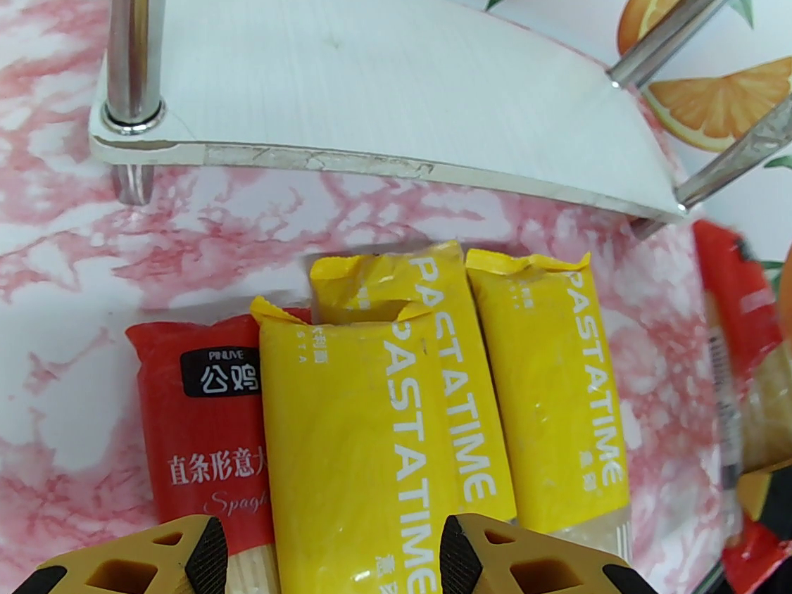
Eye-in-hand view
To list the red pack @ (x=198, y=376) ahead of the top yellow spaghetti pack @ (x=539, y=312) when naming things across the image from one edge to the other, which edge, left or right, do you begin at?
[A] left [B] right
[A]

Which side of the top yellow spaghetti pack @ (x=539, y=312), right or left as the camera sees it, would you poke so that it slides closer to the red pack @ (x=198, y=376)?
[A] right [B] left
[A]

